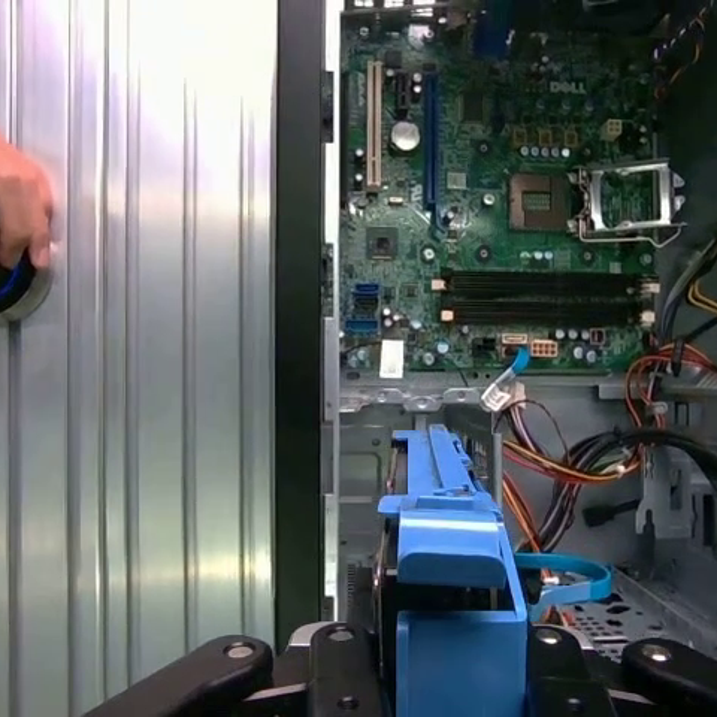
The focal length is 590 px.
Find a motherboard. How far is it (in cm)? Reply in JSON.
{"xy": [474, 142], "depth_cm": 41.3}
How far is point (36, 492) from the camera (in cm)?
41.2
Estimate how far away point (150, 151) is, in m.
0.421
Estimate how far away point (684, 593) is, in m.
0.387
